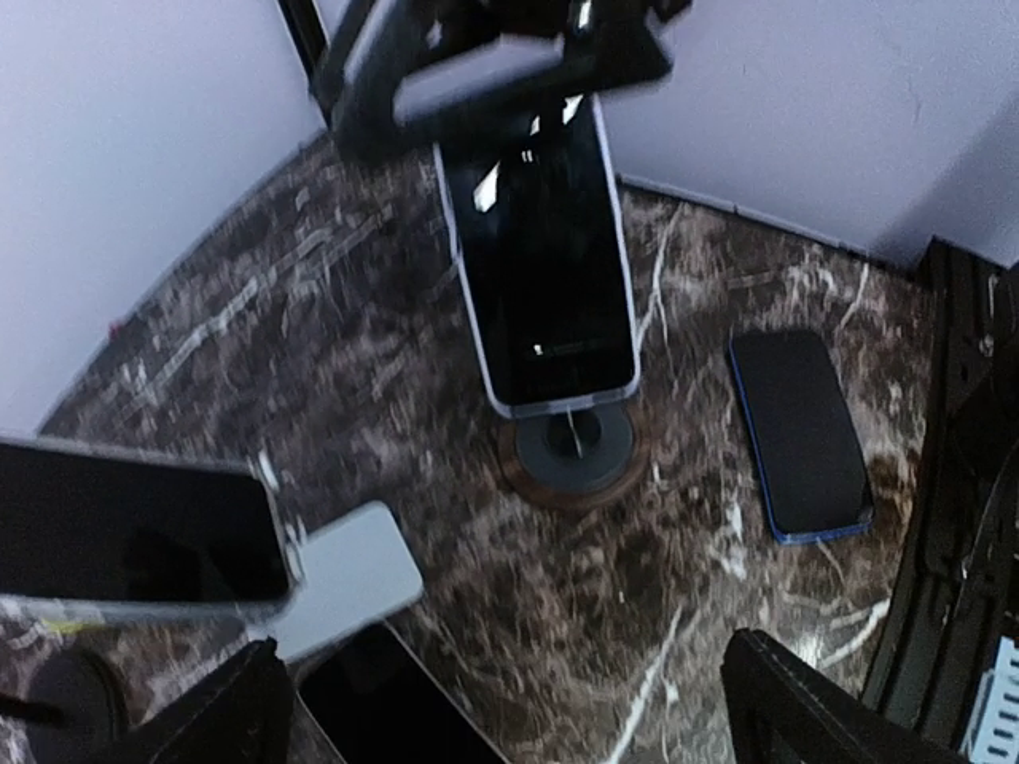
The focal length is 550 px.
Operator: To reach the white folding stand at pixel [362, 576] in this image, which way should the phone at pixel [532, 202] go vertically?
Robot: down
Operator: From this view, does the phone appear narrower than 4.4 centimetres? True or false?
Robot: False
Operator: With the phone as the reference, is the white folding stand at pixel [362, 576] to its left or right in the image?
Robot: left
